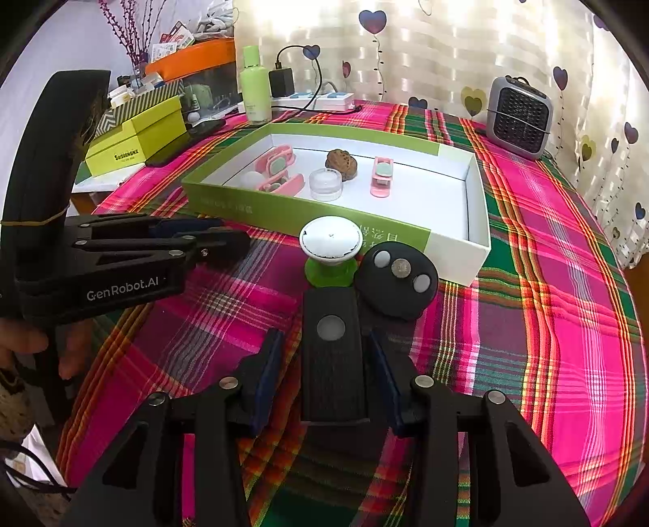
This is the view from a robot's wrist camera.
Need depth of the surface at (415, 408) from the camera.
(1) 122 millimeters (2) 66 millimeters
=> (2) 66 millimeters
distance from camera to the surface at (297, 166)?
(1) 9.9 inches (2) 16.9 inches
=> (1) 9.9 inches
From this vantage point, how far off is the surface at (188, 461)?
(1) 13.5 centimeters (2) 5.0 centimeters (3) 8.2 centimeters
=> (3) 8.2 centimeters
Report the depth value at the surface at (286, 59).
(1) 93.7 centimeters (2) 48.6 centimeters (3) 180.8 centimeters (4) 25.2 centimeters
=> (2) 48.6 centimeters
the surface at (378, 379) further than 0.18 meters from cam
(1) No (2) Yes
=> (1) No
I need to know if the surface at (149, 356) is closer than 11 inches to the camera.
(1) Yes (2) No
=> (1) Yes
